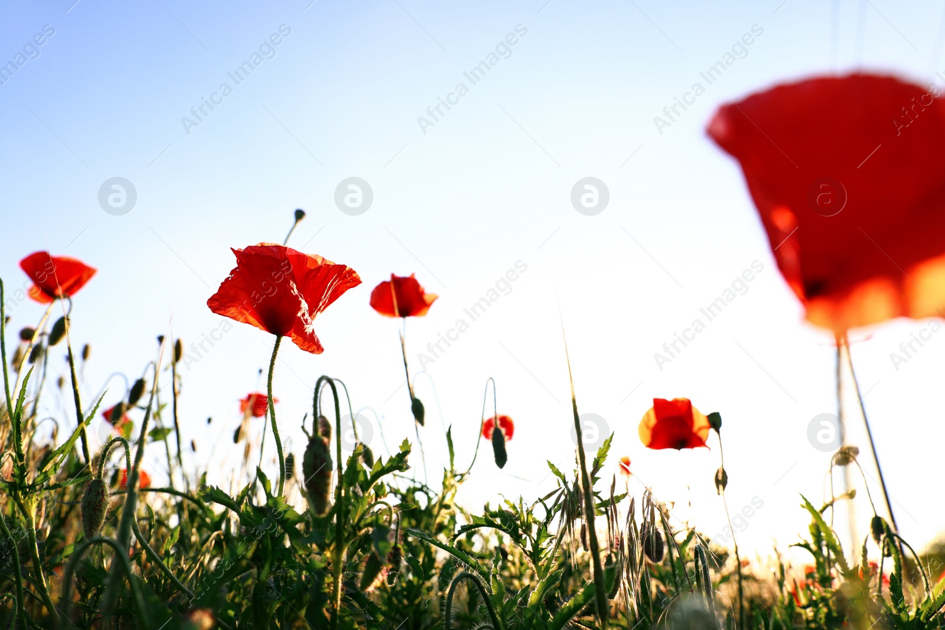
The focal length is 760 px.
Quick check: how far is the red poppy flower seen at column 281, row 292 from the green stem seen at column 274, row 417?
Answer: That's roughly 2.7 inches.
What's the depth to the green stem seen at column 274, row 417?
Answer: About 12.3 inches from the camera.
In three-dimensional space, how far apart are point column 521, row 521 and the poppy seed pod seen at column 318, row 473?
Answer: They're about 6.4 inches apart.
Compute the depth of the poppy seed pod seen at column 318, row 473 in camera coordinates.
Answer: I'd estimate 10.5 inches.
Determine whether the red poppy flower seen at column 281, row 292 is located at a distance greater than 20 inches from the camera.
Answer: no
